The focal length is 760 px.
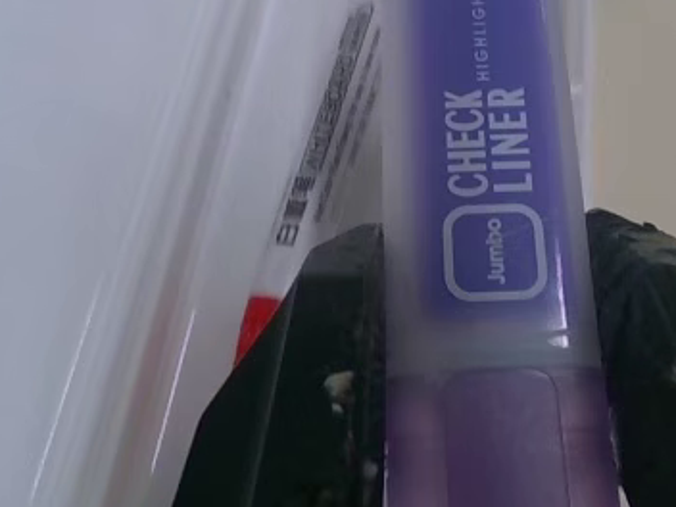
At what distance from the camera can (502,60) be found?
0.319ft

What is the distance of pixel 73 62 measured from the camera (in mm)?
155

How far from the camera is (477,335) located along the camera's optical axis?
89mm

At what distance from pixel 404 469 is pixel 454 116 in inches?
1.71

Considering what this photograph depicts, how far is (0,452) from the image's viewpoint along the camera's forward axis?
13.7 centimetres

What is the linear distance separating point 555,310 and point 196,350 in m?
0.090

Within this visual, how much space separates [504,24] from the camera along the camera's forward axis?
99 mm

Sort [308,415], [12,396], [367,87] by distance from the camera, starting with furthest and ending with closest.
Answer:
1. [367,87]
2. [12,396]
3. [308,415]

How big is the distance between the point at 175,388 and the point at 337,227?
0.046m

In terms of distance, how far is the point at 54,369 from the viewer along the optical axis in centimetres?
14.4

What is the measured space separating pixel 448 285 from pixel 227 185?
0.297 ft

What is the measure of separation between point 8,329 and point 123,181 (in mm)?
36

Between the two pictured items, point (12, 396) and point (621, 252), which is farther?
point (12, 396)

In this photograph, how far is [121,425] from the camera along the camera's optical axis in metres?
0.151

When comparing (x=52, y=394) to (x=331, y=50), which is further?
(x=331, y=50)

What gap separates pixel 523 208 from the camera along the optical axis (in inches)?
3.59

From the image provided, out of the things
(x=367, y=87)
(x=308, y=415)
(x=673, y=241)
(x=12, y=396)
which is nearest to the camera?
(x=308, y=415)

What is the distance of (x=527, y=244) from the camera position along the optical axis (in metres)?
0.090

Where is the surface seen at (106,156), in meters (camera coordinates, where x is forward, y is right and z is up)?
(0.157, -0.046, 0.020)

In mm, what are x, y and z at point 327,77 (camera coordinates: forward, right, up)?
(180, -3, 42)

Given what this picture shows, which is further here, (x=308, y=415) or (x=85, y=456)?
(x=85, y=456)

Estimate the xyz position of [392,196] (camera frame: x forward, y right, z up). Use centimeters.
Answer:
(9.9, 0.7, 0.7)

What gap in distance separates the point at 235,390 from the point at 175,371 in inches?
3.44
